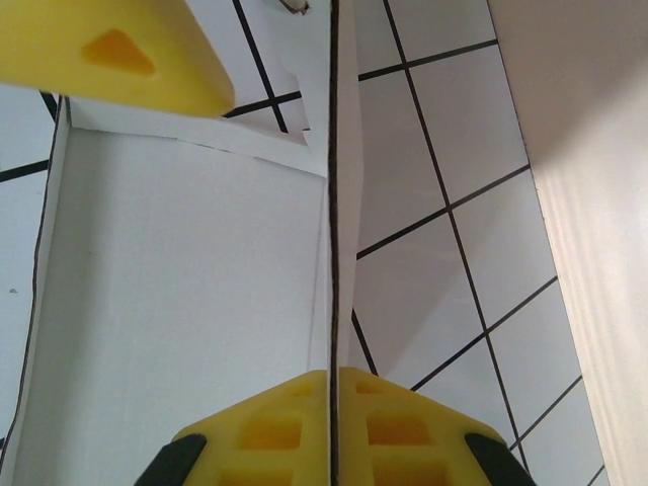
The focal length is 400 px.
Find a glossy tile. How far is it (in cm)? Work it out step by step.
Position in the image: (464, 95)
Endpoints: (453, 56), (488, 182)
Size in the image = √((488 − 453)² + (182 − 56)²) = 131 px
Real size ≈ 9.4 cm
Depth = focal length × real size ÷ size in the image = 400 × 9.4 ÷ 131 = 28.7 cm
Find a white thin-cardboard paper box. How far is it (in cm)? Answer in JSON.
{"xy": [183, 272], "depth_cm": 19.6}
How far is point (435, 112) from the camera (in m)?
0.274
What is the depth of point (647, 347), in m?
0.304
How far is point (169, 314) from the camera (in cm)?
19.3
